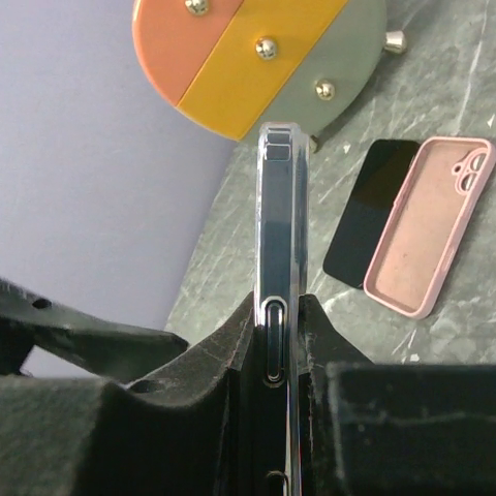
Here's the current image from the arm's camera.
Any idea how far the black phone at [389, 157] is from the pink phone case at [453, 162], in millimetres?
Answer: 75 mm
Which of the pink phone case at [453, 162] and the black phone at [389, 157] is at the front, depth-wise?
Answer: the pink phone case
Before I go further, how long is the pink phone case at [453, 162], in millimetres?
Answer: 153 mm
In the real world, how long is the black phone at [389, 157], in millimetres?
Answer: 147 mm
